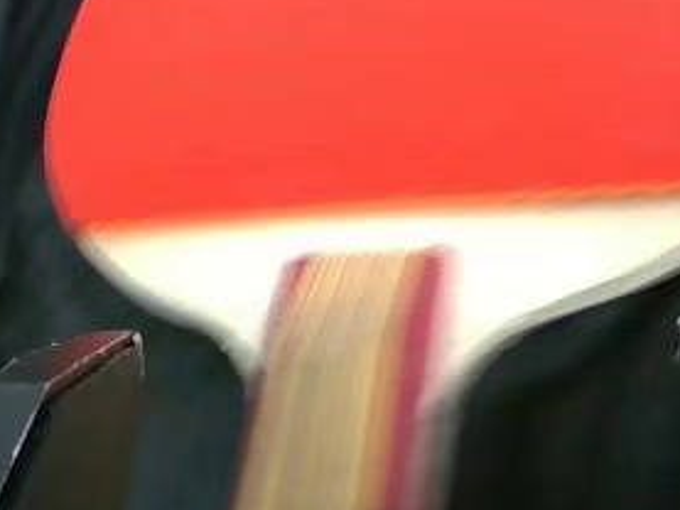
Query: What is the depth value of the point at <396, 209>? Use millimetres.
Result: 153 mm.
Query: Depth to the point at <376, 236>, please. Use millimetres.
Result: 151 mm.
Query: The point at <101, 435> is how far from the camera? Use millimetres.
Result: 85 mm.
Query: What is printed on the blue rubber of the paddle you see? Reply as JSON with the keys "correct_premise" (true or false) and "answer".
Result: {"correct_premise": false, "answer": "The rubber is red, not blue, and no print is visible on it."}
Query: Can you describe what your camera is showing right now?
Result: A close, slightly blurry view of a table tennis paddle with a red face and a striped handle against a dark background, with a dark angular object at the lower left.
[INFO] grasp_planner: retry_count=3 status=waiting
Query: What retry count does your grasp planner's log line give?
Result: The log line gives a retry count of 3.
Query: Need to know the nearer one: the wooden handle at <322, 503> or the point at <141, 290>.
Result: The wooden handle at <322, 503>.
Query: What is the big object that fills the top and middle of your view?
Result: A table tennis paddle
